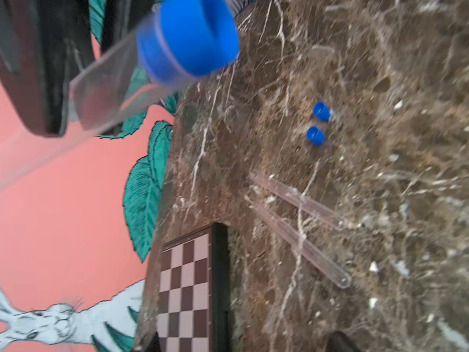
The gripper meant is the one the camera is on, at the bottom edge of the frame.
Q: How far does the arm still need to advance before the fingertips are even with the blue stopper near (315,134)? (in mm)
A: about 227 millimeters
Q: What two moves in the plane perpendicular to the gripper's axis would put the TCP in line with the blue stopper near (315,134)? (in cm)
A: right by 8.8 centimeters, up by 2.7 centimeters
